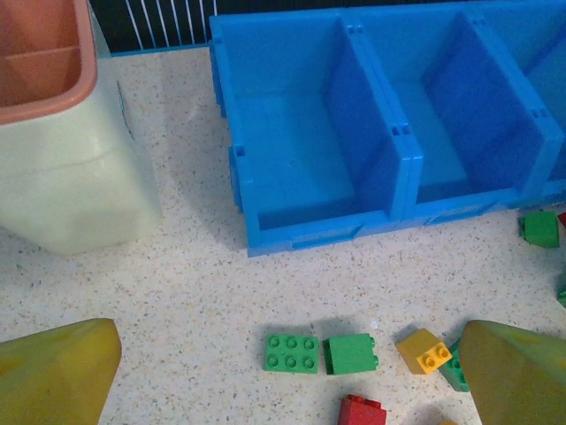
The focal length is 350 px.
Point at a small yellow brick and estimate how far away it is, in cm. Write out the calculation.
Position in the image: (423, 350)
Endpoints: (406, 362), (441, 341)
Apparent size = √((441 - 406)² + (362 - 341)²) = 41 px
Actual size ≈ 3.8 cm
Depth = focal length · actual size / apparent size = 350 · 3.8 / 41 = 32.4 cm
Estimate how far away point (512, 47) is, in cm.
47.8
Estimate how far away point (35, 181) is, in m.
0.228
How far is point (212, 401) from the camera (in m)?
0.306
